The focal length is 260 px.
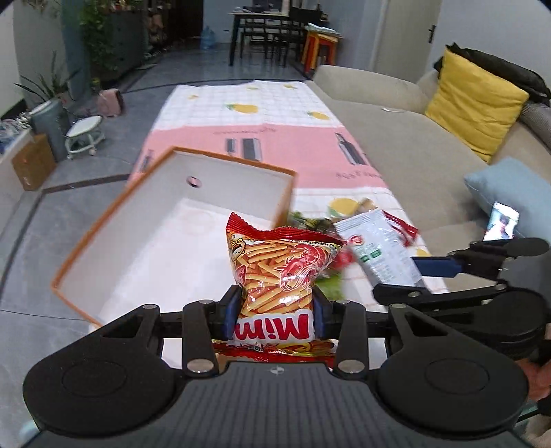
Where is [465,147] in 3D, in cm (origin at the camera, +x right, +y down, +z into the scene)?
(76.8, -33.8, 79.6)

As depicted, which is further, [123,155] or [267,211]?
[123,155]

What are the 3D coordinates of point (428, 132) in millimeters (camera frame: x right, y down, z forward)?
(600, -388, 835)

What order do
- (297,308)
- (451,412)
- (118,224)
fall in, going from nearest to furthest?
(451,412), (297,308), (118,224)

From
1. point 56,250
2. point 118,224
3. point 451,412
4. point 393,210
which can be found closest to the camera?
point 451,412

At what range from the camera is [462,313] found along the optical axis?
0.124 metres

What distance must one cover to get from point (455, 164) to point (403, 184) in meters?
0.322

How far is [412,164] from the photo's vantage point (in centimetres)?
64.5

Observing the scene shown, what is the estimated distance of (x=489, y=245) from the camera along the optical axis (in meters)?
0.189

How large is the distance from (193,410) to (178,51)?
202.77 inches

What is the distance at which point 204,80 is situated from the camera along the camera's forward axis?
2.322m

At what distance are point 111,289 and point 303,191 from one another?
1.298 ft

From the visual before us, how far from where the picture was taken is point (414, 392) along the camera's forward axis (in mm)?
45

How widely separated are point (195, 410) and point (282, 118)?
796 millimetres

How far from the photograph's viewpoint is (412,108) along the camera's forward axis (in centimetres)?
104.5

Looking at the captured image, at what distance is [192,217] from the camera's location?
1.433ft

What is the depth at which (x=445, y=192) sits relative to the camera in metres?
0.578

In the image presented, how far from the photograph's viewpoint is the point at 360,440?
0.117 feet

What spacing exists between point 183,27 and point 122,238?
5.749 metres

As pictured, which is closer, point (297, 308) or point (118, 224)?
point (297, 308)

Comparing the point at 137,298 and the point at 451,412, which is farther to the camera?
the point at 137,298

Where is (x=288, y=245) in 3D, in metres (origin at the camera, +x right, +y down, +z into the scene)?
(0.006, 0.008, 0.143)

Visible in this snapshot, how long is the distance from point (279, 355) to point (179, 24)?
6.006 m
